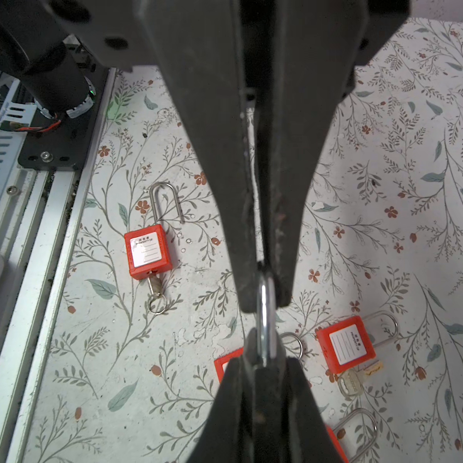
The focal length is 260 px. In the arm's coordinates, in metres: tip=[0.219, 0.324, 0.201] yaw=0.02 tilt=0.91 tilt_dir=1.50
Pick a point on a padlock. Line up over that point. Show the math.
Padlock: pixel (346, 344)
Going straight down, the gripper lands at: (242, 361)
Error right in the picture ≈ 0.099 m
Error up in the picture ≈ 0.013 m
Picture right, in the arm's axes = (cos(yaw), sin(yaw)) = (cos(0.02), sin(0.02)) = (1.000, 0.020)
Picture up, in the arm's axes = (-sin(yaw), cos(yaw)) = (-0.020, 1.000)
Move = error right × picture right + error up × picture up = 0.099 × (1.000, 0.020) + 0.013 × (-0.020, 1.000) = (0.099, 0.015) m
Target = tip + move = (0.219, 0.324) + (0.099, 0.015) = (0.318, 0.339) m
Length of the move = √(0.099² + 0.015²) = 0.100 m
Lined up already (within 0.02 m)? 0.100 ≥ 0.02, so no
